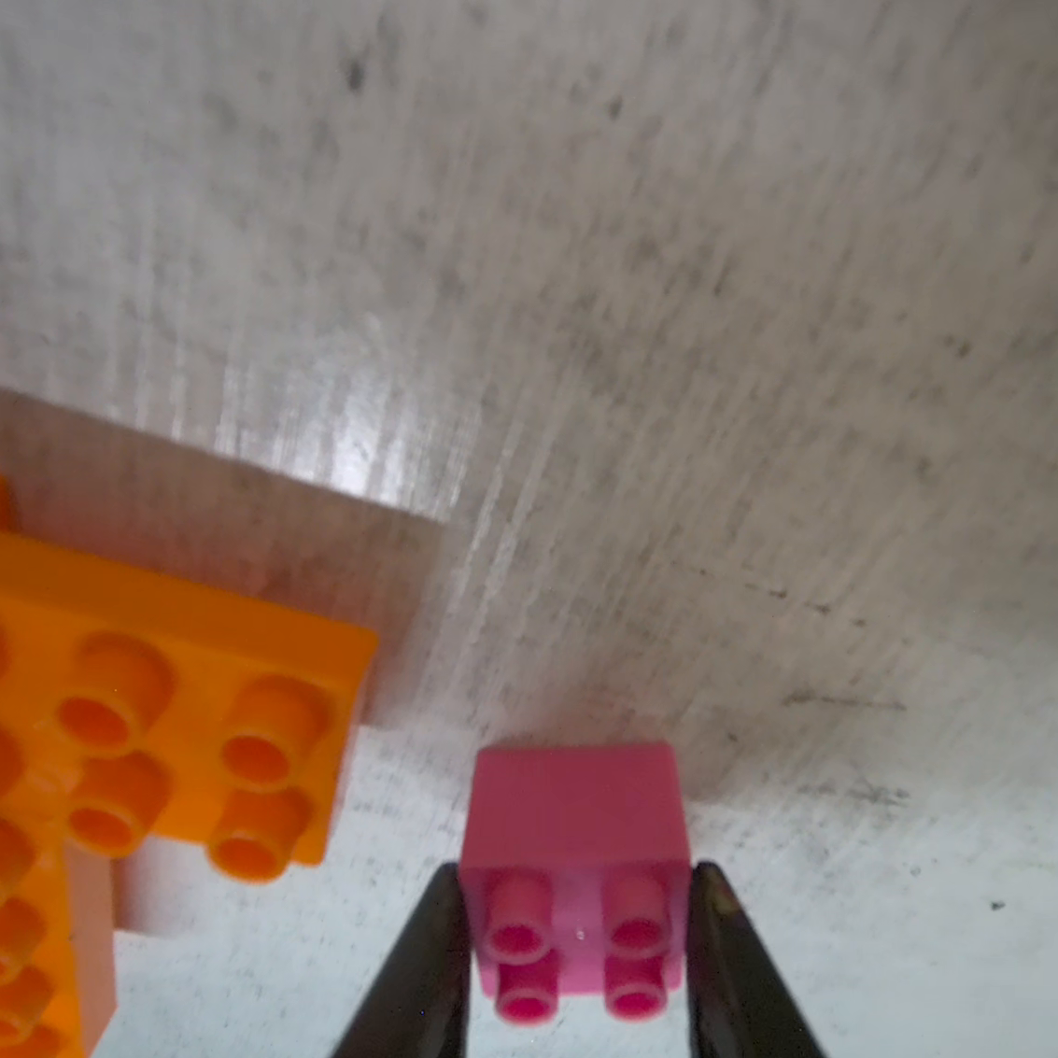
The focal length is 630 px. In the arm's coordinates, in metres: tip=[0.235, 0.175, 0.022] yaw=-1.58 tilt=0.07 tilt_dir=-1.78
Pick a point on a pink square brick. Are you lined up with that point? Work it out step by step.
Pink square brick: pixel (576, 825)
Spot straight below the gripper: (583, 907)
Gap right in the picture ≈ 0.000 m
Gap up in the picture ≈ 0.014 m
Picture right, in the arm's axes = (cos(yaw), sin(yaw)) = (cos(-1.58), sin(-1.58)) = (-0.009, -1.000)
Picture up, in the arm's axes = (-sin(yaw), cos(yaw)) = (1.000, -0.009)
Move = gap right * picture right + gap up * picture up = 0.000 * (-0.009, -1.000) + 0.014 * (1.000, -0.009) = (0.014, 0.000) m
Target = tip + move = (0.235, 0.175) + (0.014, 0.000) = (0.249, 0.175) m
Length of the move = sqrt(0.014^2 + 0.000^2) = 0.014 m
Lined up (within 0.02 m)? 0.014 < 0.02, so yes
